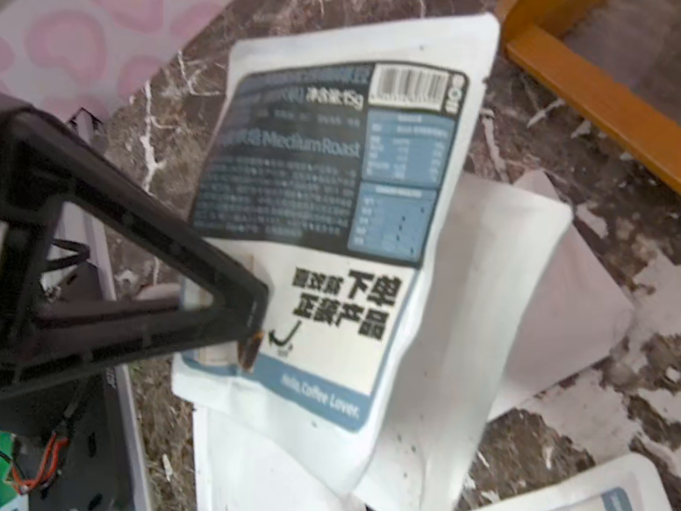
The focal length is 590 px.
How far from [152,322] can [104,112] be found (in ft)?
1.768

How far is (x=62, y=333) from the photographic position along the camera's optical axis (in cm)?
15.5

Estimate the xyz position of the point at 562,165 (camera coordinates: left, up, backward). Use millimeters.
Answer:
(-113, 43, -289)

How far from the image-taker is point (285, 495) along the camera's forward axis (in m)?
0.283

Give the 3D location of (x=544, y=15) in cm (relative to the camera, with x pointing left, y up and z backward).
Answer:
(-11.2, 12.2, -30.7)

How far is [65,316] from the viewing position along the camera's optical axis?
0.525 feet

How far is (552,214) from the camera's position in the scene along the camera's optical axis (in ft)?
0.508

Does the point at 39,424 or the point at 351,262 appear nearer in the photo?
the point at 351,262

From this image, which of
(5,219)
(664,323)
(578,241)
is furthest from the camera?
(578,241)

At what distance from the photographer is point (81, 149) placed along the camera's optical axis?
0.463ft

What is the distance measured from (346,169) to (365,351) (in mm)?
49

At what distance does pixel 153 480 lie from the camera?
353 mm

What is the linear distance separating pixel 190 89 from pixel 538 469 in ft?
1.381

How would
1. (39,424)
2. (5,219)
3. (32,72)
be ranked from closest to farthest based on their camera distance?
(5,219) → (39,424) → (32,72)

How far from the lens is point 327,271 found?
0.540 feet

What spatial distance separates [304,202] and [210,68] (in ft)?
1.301

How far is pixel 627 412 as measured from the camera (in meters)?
0.227

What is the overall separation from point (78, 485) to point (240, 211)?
0.259 m

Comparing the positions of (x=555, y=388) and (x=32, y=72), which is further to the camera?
(x=32, y=72)

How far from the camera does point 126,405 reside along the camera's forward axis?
1.288ft

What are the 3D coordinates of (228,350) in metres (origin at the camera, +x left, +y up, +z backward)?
(0.033, -0.026, -0.181)

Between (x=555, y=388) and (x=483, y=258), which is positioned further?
(x=555, y=388)

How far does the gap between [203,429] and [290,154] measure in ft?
0.689
